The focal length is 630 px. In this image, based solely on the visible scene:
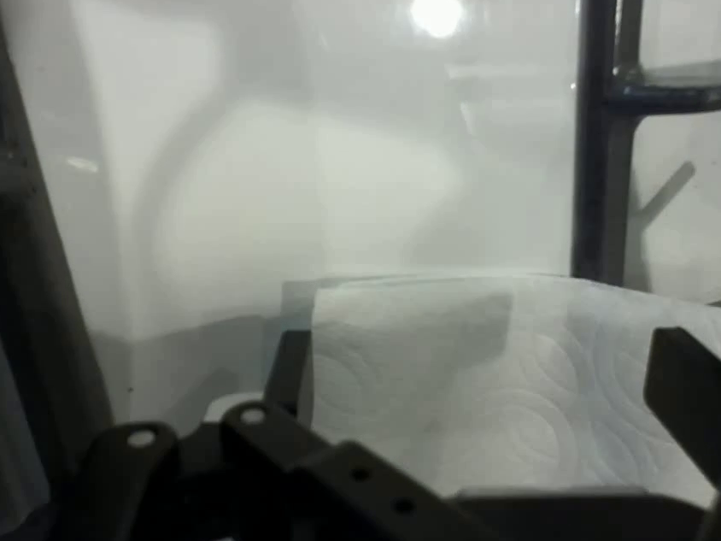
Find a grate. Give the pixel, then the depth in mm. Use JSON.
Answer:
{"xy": [602, 151], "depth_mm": 184}

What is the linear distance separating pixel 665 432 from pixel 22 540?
17.8 centimetres

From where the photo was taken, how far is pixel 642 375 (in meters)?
0.184

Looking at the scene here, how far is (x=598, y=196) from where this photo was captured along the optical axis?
0.620 ft

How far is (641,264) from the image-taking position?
9.86 inches

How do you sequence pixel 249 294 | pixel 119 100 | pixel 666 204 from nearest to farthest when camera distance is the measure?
1. pixel 119 100
2. pixel 249 294
3. pixel 666 204

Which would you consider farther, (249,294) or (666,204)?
(666,204)

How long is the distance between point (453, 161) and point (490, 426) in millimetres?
81

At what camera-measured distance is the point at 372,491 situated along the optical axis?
88 millimetres

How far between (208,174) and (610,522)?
11.6 cm

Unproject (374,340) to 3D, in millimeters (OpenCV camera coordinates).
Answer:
(4, 20, 178)

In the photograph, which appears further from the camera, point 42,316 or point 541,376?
point 541,376

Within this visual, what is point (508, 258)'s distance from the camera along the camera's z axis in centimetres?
19.2

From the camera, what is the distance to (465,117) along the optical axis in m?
0.172

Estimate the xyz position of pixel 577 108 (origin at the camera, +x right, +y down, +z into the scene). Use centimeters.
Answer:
(6.3, -4.7, 18.2)

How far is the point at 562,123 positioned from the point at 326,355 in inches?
3.76

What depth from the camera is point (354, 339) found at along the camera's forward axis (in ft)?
0.579

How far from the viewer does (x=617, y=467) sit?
18.8cm
